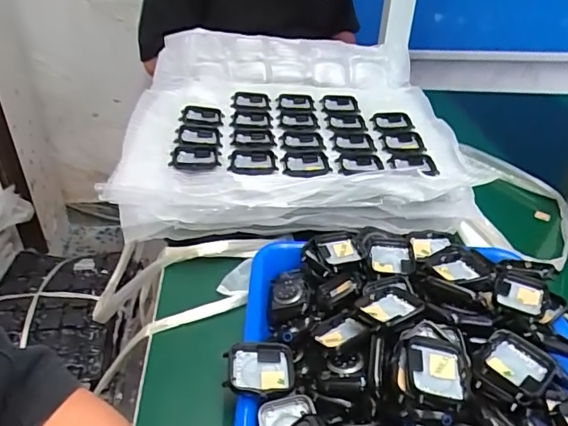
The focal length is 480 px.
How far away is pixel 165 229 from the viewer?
463mm

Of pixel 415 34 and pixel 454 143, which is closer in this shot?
pixel 454 143

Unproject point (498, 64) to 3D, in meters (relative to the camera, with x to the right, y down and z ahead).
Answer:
(0.618, -0.428, 1.373)

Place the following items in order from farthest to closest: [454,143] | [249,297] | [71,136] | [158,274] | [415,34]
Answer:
[71,136] → [415,34] → [454,143] → [158,274] → [249,297]

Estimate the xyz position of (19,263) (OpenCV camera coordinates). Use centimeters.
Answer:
(-64.7, 12.5, 120.1)

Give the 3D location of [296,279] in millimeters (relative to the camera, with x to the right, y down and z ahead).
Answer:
(10, 56, 407)

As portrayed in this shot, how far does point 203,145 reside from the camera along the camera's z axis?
507 mm

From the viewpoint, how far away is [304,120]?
573mm

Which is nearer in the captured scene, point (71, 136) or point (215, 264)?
point (215, 264)

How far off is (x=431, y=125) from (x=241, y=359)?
40.9 centimetres

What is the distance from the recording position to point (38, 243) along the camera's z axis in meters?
1.441

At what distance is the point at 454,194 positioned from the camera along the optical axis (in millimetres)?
449

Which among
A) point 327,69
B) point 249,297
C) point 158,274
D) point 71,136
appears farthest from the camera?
point 71,136

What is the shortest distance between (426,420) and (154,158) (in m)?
0.335

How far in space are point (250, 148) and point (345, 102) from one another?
171 mm

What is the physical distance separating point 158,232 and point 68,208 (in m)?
1.365

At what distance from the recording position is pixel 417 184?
1.432 ft

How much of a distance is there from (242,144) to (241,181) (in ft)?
0.223

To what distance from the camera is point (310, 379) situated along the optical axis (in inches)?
12.98

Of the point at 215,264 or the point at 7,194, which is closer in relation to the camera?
the point at 215,264

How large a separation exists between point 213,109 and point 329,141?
148 mm

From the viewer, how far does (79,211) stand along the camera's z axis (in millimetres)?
1673

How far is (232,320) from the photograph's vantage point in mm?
406
